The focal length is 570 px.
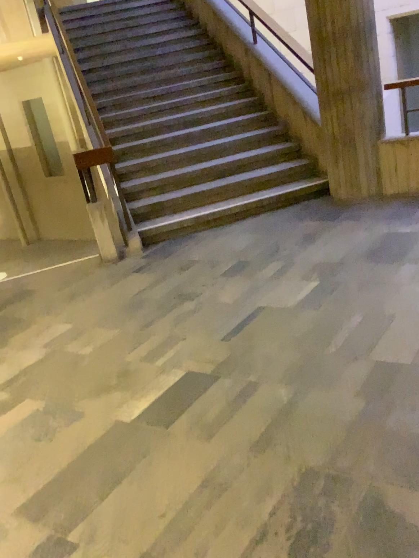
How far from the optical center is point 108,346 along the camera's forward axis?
3.31 meters

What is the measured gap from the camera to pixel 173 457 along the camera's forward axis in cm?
224

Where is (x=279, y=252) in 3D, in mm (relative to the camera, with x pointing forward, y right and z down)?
(4237, 515, -195)

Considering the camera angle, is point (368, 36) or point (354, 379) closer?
point (354, 379)

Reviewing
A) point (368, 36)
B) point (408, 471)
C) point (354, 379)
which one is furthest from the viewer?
point (368, 36)

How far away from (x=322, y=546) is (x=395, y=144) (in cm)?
399

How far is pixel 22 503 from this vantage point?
2.17m

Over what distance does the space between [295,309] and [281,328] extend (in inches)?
9.1

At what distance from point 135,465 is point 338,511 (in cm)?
82

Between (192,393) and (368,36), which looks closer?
(192,393)

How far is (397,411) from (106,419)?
1266 millimetres

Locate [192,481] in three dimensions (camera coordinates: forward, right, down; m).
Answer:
(2.08, -0.06, 0.74)

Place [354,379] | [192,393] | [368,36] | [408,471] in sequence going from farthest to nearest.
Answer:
[368,36]
[192,393]
[354,379]
[408,471]

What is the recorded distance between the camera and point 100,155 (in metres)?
4.95

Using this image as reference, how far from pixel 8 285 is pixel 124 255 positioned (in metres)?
0.98

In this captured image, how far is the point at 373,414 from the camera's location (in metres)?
2.23

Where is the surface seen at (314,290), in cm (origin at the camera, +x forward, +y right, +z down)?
(348, 64, 7)

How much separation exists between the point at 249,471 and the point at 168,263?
262 cm

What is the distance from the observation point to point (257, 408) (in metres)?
2.43

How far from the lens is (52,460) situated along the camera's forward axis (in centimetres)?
239

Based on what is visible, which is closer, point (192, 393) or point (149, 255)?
point (192, 393)

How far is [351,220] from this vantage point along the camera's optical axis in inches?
182

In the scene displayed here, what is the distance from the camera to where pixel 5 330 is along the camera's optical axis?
393 centimetres
